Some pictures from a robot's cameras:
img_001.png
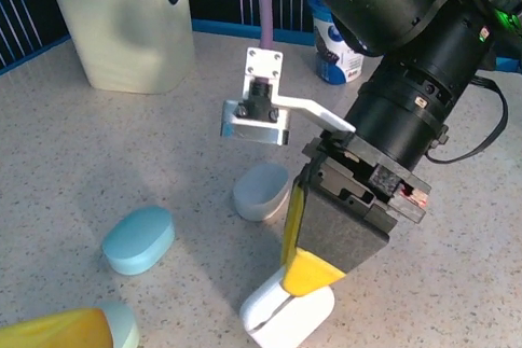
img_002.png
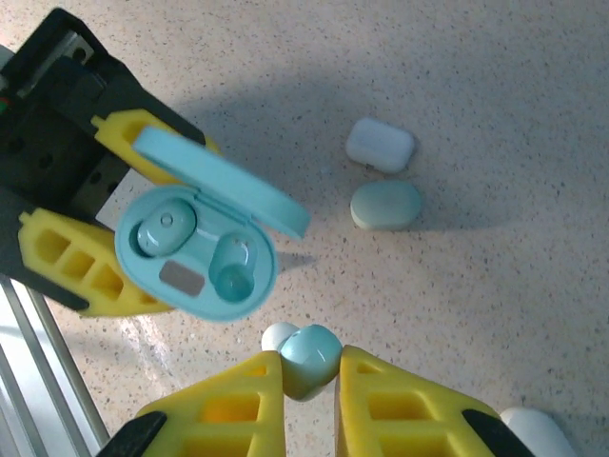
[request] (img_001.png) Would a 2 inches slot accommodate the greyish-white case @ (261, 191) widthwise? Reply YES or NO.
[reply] NO.
